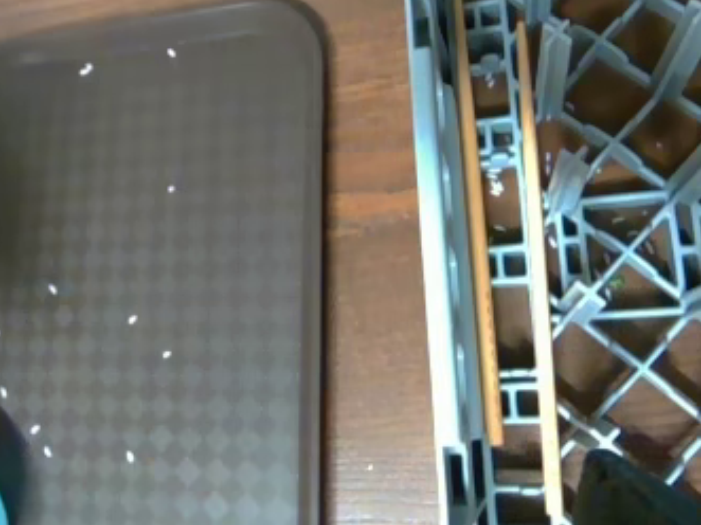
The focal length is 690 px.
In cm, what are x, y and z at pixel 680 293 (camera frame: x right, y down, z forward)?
(14.9, 1.4, 32.8)

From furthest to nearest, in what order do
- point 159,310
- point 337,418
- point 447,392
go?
1. point 159,310
2. point 337,418
3. point 447,392

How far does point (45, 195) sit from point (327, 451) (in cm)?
24.2

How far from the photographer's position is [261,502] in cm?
36.5

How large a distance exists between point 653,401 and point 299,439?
17.3 cm

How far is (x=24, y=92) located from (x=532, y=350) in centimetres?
36.2

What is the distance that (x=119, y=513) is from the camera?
381mm

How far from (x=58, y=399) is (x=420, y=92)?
28.2 centimetres

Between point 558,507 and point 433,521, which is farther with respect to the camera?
point 433,521

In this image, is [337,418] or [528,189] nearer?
[528,189]

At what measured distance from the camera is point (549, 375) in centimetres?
32.8

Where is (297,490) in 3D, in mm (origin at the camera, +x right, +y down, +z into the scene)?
(-29, 120, 362)

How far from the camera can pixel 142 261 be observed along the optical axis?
405mm

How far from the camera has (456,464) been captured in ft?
0.86

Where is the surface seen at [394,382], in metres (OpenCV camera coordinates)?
(0.022, 0.063, 0.365)

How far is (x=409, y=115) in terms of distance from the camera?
38.8 cm

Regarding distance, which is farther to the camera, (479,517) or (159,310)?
(159,310)

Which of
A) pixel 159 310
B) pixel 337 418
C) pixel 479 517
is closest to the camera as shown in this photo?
pixel 479 517

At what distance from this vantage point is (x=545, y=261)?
339mm

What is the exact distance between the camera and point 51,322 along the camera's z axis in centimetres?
41.2

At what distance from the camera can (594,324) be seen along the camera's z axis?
0.34m

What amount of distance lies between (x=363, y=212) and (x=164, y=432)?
0.551 feet

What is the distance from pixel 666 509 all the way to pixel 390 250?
0.30 m
